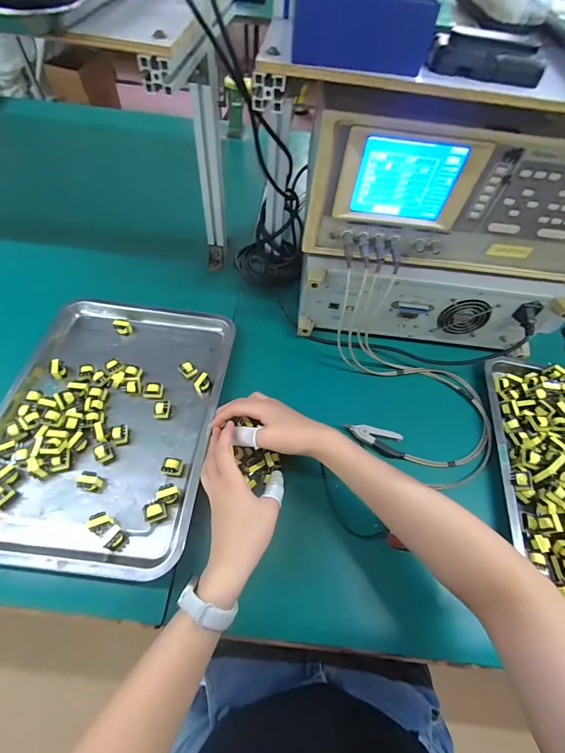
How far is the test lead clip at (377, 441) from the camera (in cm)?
49.7
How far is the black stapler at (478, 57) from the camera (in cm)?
32.9
